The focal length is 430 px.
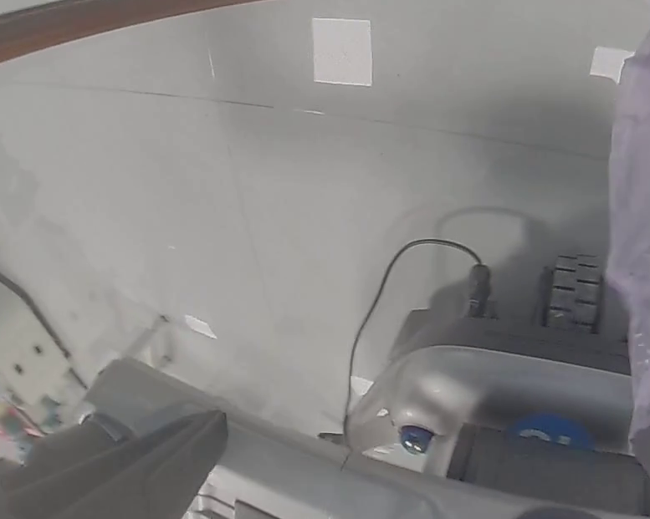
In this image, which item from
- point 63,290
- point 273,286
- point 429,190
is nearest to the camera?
point 429,190

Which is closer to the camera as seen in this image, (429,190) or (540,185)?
(540,185)

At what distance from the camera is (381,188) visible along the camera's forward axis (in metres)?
0.594

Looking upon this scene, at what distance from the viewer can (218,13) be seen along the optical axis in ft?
1.775

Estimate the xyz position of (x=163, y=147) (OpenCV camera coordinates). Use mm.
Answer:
(-301, -198, 776)

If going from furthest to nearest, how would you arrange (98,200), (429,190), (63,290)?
1. (63,290)
2. (98,200)
3. (429,190)

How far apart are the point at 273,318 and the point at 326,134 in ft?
1.611

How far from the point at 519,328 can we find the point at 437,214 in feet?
0.691

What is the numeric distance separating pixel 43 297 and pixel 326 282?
170.0 centimetres

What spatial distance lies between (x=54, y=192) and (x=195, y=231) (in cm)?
57.5

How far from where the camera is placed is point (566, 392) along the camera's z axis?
370 millimetres

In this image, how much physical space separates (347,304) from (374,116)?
0.380 metres

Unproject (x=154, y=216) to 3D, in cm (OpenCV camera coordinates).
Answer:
(-37.4, -8.8, 93.7)

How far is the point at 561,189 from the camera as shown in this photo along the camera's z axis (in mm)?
461

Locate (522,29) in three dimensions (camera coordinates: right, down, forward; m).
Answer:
(0.195, -0.234, 0.371)

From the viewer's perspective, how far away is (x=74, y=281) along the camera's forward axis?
4.910 feet

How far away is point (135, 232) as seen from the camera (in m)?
1.029

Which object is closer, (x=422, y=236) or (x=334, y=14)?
(x=334, y=14)

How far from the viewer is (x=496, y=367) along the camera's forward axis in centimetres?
40.0

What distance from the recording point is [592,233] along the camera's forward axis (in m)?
0.476

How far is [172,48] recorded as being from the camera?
619mm

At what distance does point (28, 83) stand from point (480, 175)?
1.037 meters

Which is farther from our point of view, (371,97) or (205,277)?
(205,277)
